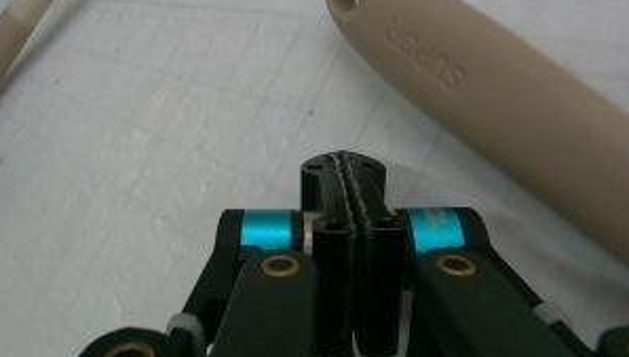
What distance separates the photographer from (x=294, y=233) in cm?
8.1

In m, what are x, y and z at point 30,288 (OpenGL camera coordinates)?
(-0.110, -0.043, -0.172)

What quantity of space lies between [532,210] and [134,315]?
114 millimetres

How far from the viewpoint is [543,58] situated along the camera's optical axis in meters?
0.09

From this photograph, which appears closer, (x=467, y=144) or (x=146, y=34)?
(x=467, y=144)

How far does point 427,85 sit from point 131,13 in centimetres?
16.4

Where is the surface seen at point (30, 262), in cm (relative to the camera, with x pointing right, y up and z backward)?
(-11.4, -3.4, -17.8)

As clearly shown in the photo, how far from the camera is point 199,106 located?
0.516ft

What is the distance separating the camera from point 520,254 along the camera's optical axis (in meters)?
0.09

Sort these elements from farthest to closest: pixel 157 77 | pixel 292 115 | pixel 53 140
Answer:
pixel 53 140 → pixel 157 77 → pixel 292 115

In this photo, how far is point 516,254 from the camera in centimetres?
9.0

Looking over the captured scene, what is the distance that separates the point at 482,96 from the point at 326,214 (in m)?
0.04

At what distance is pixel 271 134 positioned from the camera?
0.14 meters

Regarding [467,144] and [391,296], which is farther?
[467,144]

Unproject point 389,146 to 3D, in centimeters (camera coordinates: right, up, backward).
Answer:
(1.8, 0.8, -11.3)

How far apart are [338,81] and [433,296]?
0.08m

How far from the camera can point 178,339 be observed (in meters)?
0.06

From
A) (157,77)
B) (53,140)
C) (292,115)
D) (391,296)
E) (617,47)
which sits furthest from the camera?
(53,140)

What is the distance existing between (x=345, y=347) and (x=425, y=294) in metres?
0.02

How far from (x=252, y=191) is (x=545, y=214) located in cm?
7.4

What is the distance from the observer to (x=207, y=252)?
13.1 cm

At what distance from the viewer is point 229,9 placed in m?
0.17

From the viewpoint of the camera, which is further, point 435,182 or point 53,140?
point 53,140
